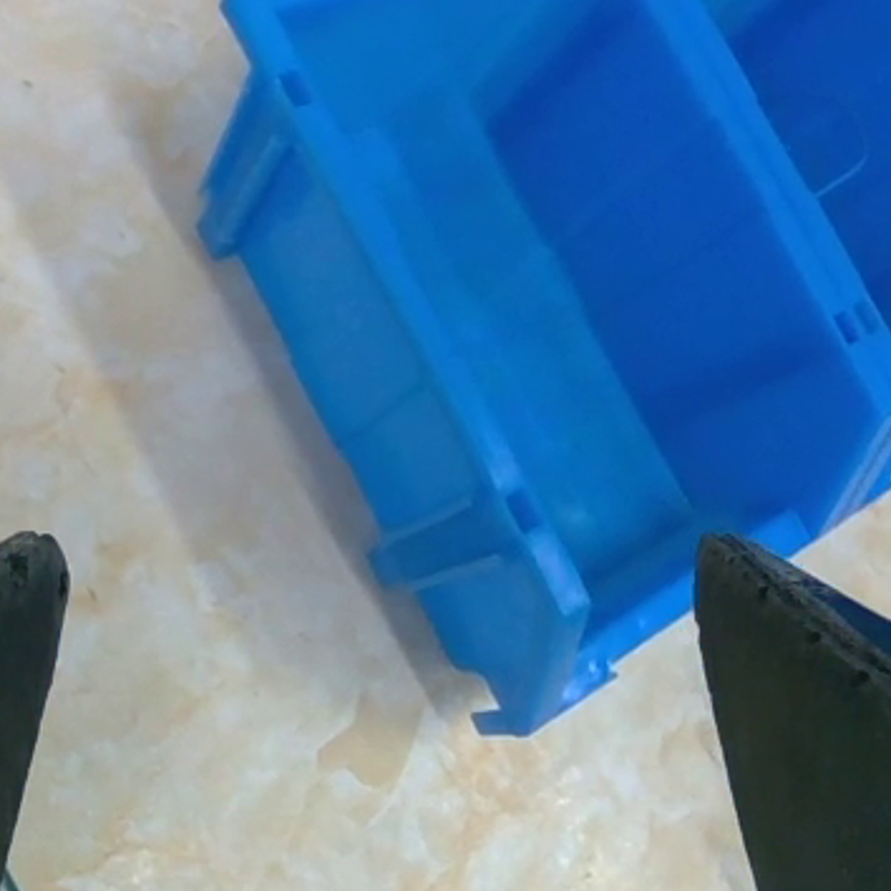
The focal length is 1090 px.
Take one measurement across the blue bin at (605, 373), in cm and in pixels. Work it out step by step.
True span ≈ 18.1 cm
Opposite edges: (314, 398), (767, 126)
Span in pixels = √((767 - 314)² + (398 - 126)²) = 528 px
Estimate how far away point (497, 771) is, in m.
0.40
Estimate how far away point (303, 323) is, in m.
0.38
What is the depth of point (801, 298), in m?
0.36
